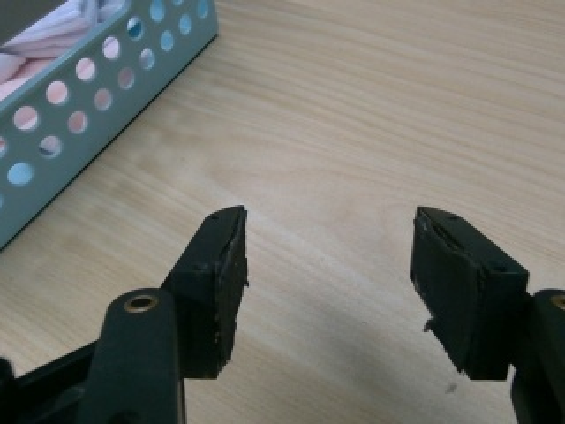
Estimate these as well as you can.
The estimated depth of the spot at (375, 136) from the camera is 0.179 meters.
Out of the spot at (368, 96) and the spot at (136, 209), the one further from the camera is the spot at (368, 96).
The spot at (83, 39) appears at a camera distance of 0.150 meters.
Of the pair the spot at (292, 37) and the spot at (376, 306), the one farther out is the spot at (292, 37).
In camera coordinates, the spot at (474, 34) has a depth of 0.214 meters.
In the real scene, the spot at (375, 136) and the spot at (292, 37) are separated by 0.087 meters, point to point.
